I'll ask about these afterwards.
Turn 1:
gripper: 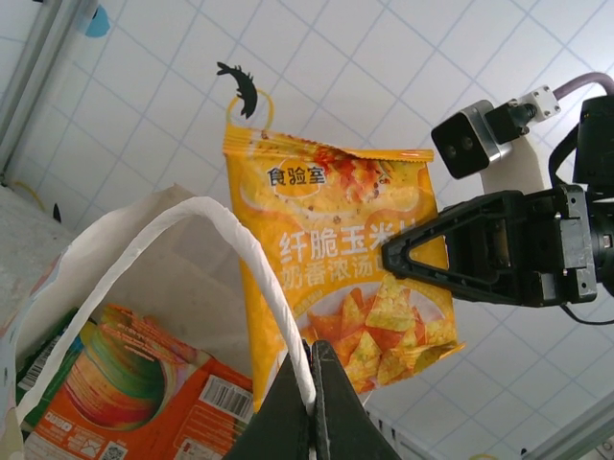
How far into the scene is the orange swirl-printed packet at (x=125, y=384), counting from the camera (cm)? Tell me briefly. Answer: Estimated at 21.9 cm.
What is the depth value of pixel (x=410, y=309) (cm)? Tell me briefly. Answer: Roughly 21.5 cm.
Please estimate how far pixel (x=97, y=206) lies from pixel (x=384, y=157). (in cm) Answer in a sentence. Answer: It comes to 55.1 cm.
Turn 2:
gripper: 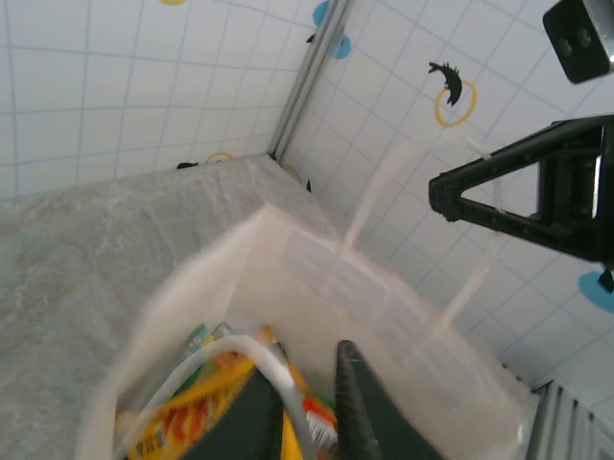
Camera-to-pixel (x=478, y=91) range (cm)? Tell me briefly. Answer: 62.3 cm.
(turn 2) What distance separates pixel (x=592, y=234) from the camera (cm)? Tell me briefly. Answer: Close to 16.8 cm.
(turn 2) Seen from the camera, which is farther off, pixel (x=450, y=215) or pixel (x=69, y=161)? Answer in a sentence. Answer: Pixel (x=69, y=161) is farther.
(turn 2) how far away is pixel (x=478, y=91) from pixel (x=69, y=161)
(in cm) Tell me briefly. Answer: approx 65.4 cm
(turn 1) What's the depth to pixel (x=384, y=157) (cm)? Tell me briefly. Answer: Approximately 22.1 cm.
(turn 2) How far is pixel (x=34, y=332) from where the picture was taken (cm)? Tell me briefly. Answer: About 38.8 cm from the camera.
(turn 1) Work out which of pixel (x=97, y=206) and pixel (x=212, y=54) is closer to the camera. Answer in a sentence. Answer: Pixel (x=212, y=54) is nearer the lens.
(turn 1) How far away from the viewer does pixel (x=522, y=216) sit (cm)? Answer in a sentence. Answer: The depth is 21.7 cm.
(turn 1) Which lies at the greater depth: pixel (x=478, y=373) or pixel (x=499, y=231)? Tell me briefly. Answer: Probably pixel (x=478, y=373).
